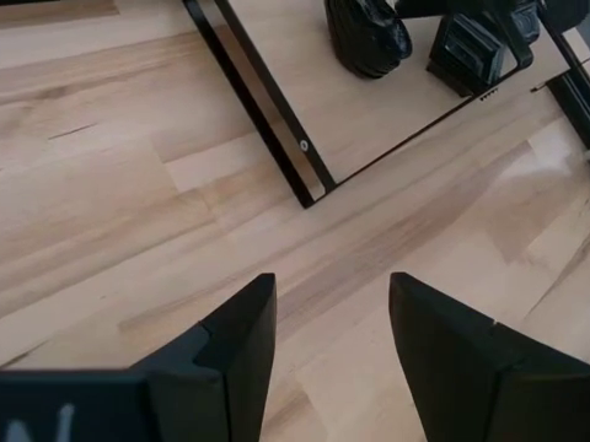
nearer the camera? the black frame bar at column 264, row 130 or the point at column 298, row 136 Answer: point at column 298, row 136
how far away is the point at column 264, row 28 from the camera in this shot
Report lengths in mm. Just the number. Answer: 278
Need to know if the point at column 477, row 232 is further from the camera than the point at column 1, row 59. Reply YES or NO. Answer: YES
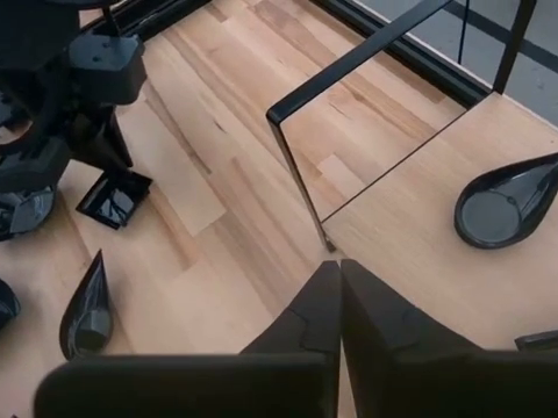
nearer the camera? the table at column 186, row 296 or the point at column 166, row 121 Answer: table at column 186, row 296
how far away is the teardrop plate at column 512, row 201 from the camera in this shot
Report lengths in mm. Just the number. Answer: 254
